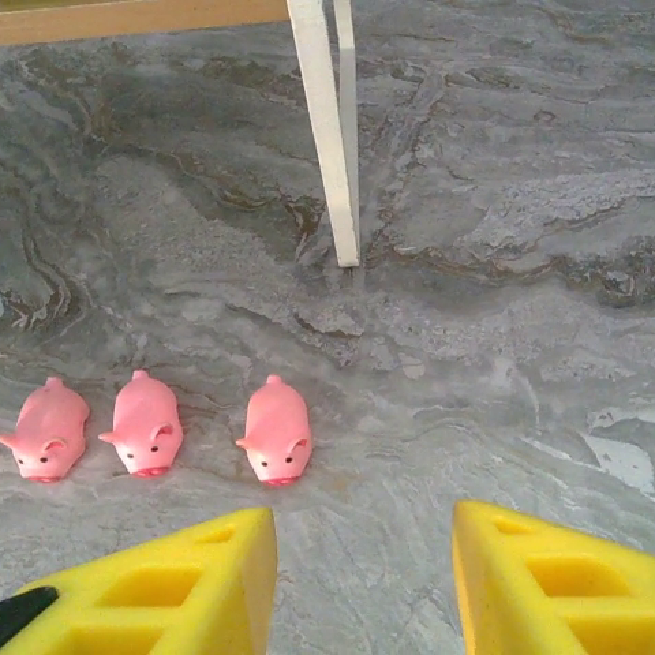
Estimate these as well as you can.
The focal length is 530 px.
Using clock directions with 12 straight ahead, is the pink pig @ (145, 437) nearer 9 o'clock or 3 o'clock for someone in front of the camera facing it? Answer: 3 o'clock
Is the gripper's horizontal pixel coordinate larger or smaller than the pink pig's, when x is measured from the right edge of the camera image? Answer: smaller
